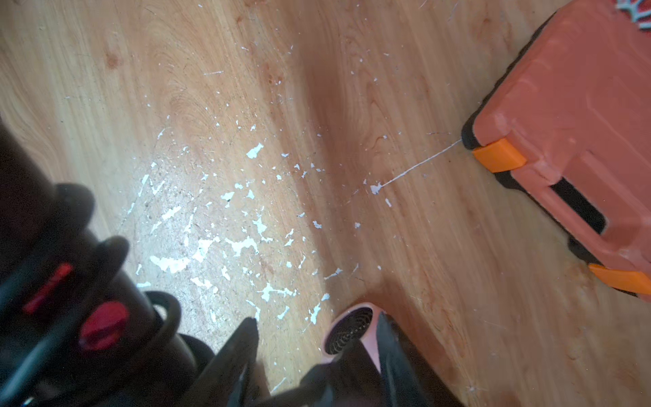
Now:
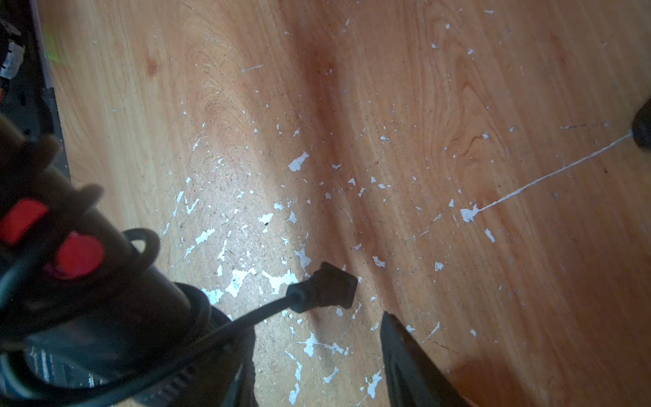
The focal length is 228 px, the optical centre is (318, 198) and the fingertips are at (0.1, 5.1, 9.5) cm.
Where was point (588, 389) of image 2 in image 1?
[442, 294]
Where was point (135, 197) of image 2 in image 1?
[95, 180]
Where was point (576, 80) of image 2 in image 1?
[434, 104]
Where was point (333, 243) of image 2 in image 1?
[284, 213]
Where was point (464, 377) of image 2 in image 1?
[374, 297]
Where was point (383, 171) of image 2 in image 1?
[319, 159]
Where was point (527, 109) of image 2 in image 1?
[408, 121]
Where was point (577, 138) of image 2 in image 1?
[435, 140]
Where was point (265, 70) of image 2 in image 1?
[225, 75]
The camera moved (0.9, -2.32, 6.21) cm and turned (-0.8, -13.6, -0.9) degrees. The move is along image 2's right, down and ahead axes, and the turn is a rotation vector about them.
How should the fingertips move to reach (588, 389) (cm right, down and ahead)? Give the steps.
In image 1: (442, 294)
Lens distortion: small
Corrected for the turn = (442, 294) rotated by (0.8, 13.6, 0.9) degrees = (521, 310)
Shift in y = 310 - 389 = -79 px
Pixels from centre = 310 - 198 = 112 px
Depth = (focal length · move down - pixels from centre · move ahead) / shift = (228 · (-2.32) - 112 · 6.21) / (-79) = (-528.96 - 695.52) / (-79) = -1224.48 / (-79) = 15.5 cm
Right of the camera ≈ 18.3 cm
Down from the camera ≈ 12.1 cm
Offset = (right, down, depth) - fingertips = (18.3, 12.1, 15.5) - (0.1, 5.1, 9.5) = (18.2, 7.0, 6.0) cm
Between the fingers? no
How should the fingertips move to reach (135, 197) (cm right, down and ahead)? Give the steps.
In image 1: (95, 180)
Lens distortion: small
Corrected for the turn = (95, 180) rotated by (0.8, 13.6, 0.9) degrees = (182, 178)
Shift in x = 182 - 135 = 47 px
Pixels from centre = 182 - 318 = -136 px
Depth = (focal length · move right - pixels from centre · move ahead) / shift = (228 · 0.9 - (-136) · 6.21) / 47 = (205.2 - (-844.56)) / 47 = 1049.76 / 47 = 22.3 cm
Right of the camera = (x - centre x) · depth / focal length = (135 - 318) · 22.3 / 228 = -17.9 cm
Down from the camera = (y - centre y) · depth / focal length = (197 - 198) · 22.3 / 228 = -0.1 cm
Offset = (right, down, depth) - fingertips = (-17.9, -0.1, 22.3) - (0.1, 5.1, 9.5) = (-18.0, -5.2, 12.8) cm
Between the fingers? no
